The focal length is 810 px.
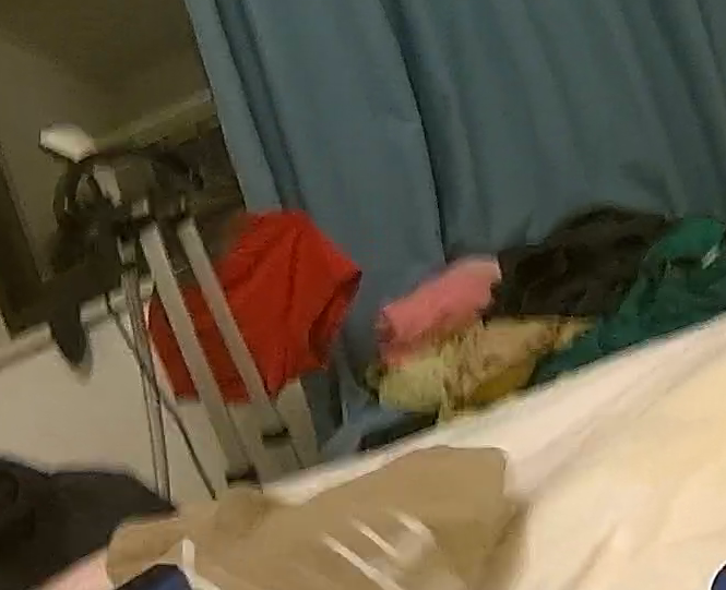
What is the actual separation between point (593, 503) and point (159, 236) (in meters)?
0.89

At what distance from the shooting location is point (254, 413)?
1355mm

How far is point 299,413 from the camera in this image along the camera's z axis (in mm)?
1500

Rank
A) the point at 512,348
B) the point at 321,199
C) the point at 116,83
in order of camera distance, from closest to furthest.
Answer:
the point at 512,348, the point at 321,199, the point at 116,83

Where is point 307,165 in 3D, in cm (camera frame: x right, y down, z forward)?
(-11.1, -25.6, 158.7)

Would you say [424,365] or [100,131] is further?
[100,131]

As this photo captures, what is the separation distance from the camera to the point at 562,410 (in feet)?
1.99

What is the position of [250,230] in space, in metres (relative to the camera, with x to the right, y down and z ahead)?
(-0.187, -0.108, 1.342)

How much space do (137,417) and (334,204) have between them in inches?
26.33

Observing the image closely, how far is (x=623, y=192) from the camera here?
1.61 m

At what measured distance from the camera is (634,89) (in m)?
1.59

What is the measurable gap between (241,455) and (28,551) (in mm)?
642

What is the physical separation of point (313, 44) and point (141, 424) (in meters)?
0.91

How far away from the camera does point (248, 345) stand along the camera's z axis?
53.33 inches

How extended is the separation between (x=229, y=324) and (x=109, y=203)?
305 mm

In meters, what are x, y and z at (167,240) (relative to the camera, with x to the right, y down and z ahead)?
(-0.298, -0.086, 1.217)

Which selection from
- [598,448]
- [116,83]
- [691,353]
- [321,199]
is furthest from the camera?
[116,83]

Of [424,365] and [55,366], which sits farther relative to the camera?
[55,366]

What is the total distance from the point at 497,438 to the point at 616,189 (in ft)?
3.73

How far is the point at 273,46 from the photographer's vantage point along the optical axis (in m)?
1.58

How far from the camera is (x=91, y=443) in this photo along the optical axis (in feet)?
5.91

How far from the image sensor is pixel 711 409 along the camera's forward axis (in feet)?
1.61
